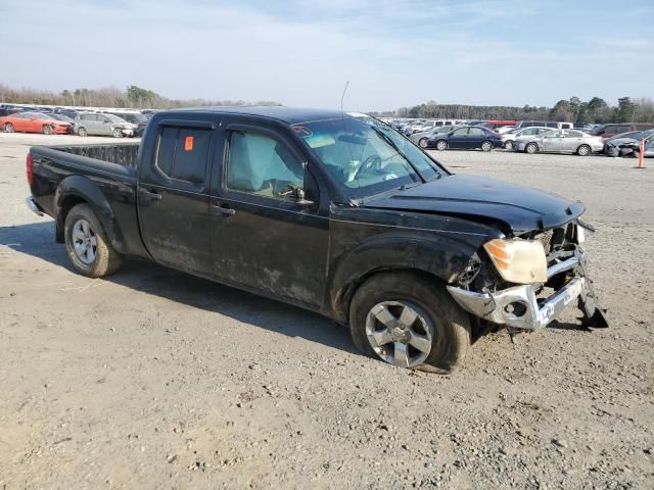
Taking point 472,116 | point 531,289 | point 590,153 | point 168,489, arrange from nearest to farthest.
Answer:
point 168,489 < point 531,289 < point 590,153 < point 472,116

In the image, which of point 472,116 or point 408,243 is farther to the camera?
point 472,116

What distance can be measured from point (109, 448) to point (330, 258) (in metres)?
1.90

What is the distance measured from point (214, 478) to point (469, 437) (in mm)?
1464

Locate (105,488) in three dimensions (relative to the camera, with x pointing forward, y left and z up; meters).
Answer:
(2.75, 1.11, -1.23)

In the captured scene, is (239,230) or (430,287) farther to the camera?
(239,230)

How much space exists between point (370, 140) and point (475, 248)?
5.44 feet

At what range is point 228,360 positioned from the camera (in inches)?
163

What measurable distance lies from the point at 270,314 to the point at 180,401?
1575 mm

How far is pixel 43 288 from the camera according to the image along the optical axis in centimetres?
573

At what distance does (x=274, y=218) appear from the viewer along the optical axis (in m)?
4.26

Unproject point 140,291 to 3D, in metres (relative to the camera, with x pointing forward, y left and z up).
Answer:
(5.70, 1.94, -0.48)

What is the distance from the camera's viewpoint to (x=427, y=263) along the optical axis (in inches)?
141

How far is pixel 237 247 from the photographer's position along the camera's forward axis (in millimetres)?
4574

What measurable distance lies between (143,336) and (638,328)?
418 cm

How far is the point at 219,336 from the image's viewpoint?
15.0 ft

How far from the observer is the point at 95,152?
6898mm

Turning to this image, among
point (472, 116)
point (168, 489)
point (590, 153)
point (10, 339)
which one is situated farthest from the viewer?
point (472, 116)

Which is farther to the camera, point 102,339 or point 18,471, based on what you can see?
point 102,339

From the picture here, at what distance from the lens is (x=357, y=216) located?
3875 mm

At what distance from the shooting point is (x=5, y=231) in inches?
323

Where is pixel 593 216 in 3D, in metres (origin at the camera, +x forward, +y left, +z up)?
(9.55, -4.65, 0.49)

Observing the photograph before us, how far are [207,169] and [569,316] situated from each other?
347 centimetres
